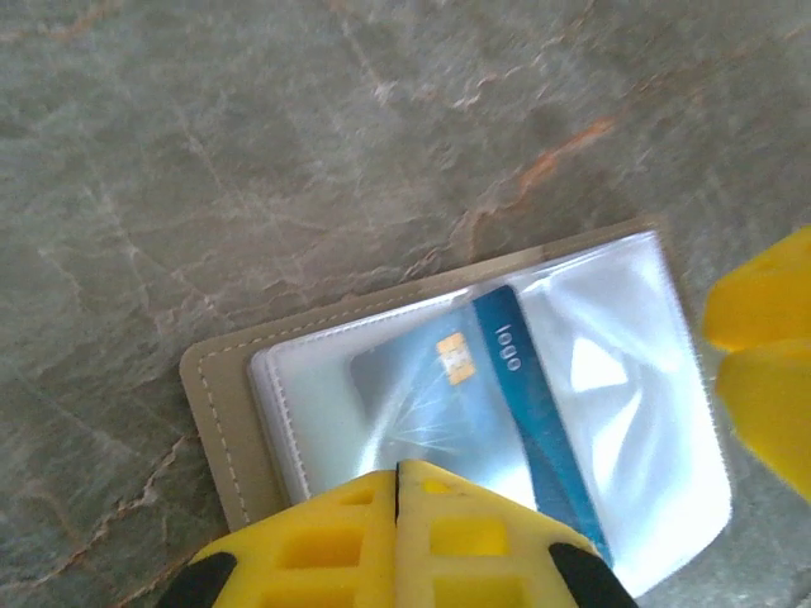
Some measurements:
The fingertips would draw level with the blue VIP card at (454, 393) after a forward move of 0.031 m.
To line up with the blue VIP card at (454, 393), the gripper must shift right.
